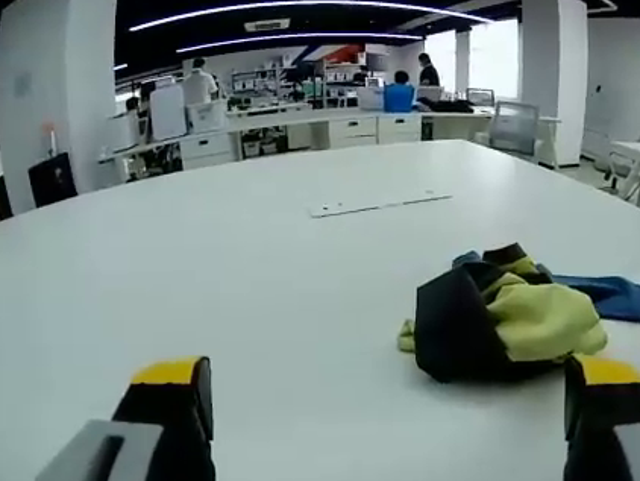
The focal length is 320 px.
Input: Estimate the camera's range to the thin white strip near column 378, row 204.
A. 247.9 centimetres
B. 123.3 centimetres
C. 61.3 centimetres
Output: C. 61.3 centimetres
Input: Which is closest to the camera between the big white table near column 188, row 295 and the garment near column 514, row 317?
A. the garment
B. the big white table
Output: A. the garment
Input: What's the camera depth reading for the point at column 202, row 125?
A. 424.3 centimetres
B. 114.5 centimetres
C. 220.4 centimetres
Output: C. 220.4 centimetres
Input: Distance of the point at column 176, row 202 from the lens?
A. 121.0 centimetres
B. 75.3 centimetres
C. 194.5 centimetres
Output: B. 75.3 centimetres
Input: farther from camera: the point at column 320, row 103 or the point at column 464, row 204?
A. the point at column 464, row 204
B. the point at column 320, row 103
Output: B. the point at column 320, row 103
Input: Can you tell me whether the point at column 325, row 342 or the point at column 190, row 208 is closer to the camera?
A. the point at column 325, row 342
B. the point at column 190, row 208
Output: A. the point at column 325, row 342
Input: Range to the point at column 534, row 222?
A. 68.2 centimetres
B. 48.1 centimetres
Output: B. 48.1 centimetres
